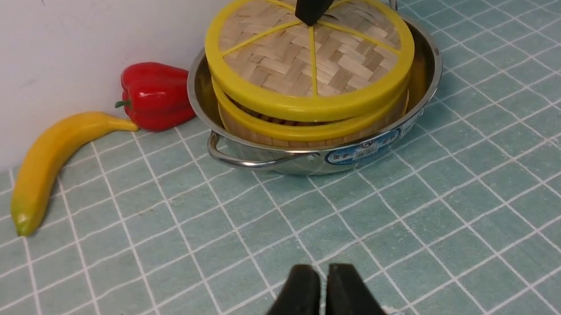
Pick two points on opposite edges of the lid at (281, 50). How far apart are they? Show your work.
Actual size ≈ 20.4 cm
Edges: (206, 41), (410, 66)
Apparent size = √((410 − 206)² + (66 − 41)²) = 206 px
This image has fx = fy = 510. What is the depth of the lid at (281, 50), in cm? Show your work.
Distance = focal length × actual size ÷ apparent size = 510 × 20.4 ÷ 206 = 50.5 cm
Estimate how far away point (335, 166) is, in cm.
51.0
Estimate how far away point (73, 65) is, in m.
0.568
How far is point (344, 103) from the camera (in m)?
0.462
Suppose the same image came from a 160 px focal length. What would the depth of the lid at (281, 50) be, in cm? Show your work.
Distance = focal length × actual size ÷ apparent size = 160 × 20.4 ÷ 206 = 15.8 cm
